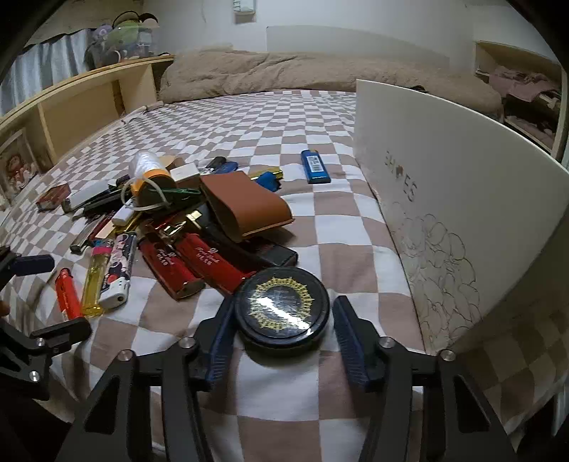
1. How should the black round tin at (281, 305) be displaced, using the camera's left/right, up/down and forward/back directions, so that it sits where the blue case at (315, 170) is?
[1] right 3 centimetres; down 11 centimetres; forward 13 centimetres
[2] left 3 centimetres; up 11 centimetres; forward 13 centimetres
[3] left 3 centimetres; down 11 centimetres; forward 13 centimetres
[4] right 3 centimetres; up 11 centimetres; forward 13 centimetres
4
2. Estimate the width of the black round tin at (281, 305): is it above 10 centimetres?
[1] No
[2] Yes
1
